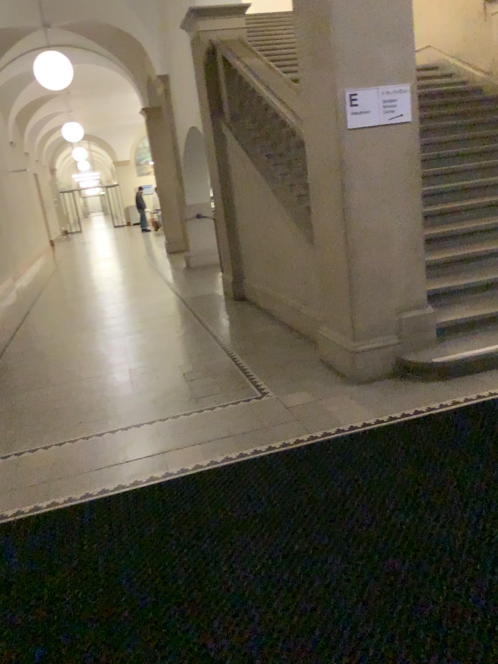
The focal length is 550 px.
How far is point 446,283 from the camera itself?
418 cm

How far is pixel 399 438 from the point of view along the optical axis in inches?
113

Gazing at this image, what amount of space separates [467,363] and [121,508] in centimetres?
236

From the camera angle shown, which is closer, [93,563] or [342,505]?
[93,563]

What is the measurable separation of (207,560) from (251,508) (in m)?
0.36

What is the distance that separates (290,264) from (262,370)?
1.21 meters

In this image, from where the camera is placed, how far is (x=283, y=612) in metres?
1.83

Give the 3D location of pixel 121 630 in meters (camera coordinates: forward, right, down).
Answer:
(1.84, -0.42, 1.02)

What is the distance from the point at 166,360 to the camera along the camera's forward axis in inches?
185

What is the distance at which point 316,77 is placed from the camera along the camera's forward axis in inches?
129

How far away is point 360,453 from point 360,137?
73.4 inches

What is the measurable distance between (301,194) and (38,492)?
3027 mm

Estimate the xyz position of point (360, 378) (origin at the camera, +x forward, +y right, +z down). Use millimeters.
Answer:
(3648, 748, 358)

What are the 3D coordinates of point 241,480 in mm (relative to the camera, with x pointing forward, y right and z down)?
(2666, -32, 753)

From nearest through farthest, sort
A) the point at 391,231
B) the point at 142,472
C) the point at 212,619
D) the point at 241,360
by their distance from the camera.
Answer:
the point at 212,619 < the point at 142,472 < the point at 391,231 < the point at 241,360

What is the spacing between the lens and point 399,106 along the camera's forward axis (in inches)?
130

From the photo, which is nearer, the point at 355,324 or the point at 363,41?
the point at 363,41

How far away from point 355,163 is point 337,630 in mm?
2556

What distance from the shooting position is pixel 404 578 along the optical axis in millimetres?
1894

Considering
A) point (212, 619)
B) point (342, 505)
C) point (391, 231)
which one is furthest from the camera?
point (391, 231)

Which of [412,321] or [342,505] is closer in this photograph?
[342,505]

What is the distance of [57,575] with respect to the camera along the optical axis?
2.16 m

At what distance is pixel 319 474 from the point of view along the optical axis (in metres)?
2.63
